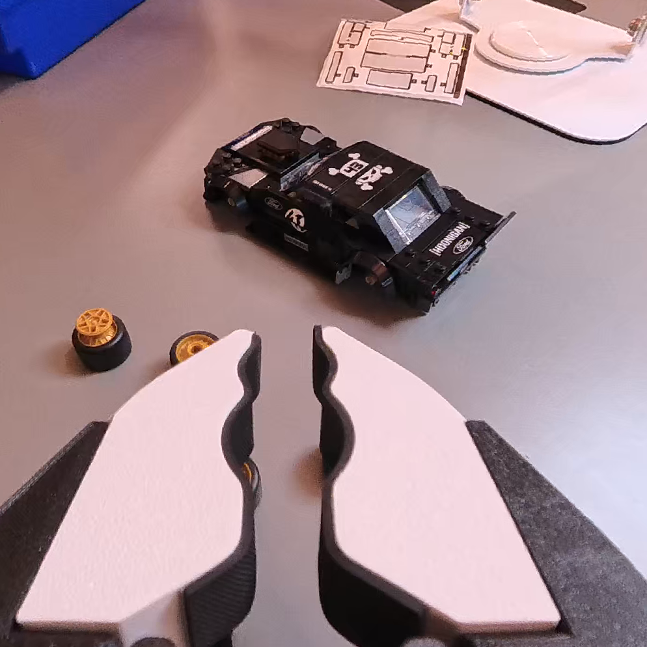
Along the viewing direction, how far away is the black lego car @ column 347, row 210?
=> Around 25.6 centimeters.
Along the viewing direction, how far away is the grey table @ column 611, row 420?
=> Around 22.4 centimeters.
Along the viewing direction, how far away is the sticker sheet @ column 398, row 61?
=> Around 41.5 centimeters.
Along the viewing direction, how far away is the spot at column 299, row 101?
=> Around 39.5 centimeters.
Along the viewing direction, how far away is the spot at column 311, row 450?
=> Around 20.9 centimeters.
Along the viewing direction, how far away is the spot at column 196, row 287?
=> Around 26.9 centimeters.
